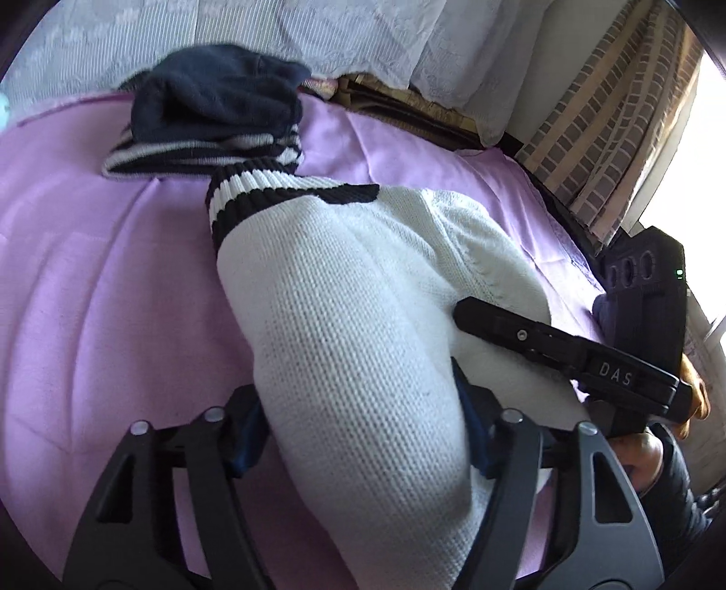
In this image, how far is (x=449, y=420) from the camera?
0.079m

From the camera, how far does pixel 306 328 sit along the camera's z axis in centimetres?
8.7

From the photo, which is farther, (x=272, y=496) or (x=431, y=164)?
(x=431, y=164)

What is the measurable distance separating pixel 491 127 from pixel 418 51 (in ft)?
1.278

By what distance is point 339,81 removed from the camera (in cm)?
49.4

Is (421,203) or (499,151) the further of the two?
(499,151)

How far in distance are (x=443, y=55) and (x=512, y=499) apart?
2.420 ft

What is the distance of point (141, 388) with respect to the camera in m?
0.090

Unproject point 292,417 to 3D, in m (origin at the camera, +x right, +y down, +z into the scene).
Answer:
(-0.022, 0.040, 0.078)

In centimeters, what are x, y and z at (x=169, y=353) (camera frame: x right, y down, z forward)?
(-9.3, 3.2, 10.8)

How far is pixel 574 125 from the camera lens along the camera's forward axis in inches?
19.79

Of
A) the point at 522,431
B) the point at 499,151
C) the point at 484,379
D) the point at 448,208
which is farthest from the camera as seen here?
the point at 499,151

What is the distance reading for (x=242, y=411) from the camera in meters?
0.080

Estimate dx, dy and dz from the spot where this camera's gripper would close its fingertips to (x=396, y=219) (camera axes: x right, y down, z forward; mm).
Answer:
(20, -76, 33)

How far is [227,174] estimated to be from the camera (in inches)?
6.11

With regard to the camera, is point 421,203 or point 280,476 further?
point 421,203

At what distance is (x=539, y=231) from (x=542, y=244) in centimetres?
4.7

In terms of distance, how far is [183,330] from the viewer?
12.0cm

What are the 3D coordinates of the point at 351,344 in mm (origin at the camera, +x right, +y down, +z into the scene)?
(-3, 17, 85)

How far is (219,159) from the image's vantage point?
0.693 feet

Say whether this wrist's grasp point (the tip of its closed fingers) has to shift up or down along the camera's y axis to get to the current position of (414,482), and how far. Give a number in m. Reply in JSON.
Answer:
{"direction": "down", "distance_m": 0.020}

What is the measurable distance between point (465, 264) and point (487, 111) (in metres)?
0.783

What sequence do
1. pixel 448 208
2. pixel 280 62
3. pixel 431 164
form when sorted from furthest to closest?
pixel 431 164 > pixel 280 62 > pixel 448 208

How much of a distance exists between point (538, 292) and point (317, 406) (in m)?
0.138

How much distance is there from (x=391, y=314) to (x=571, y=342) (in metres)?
0.087

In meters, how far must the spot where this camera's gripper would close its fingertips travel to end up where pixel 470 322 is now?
0.057

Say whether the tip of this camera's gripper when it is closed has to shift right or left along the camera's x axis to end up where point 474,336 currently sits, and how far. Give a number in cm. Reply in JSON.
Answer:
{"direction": "right", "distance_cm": 5.7}
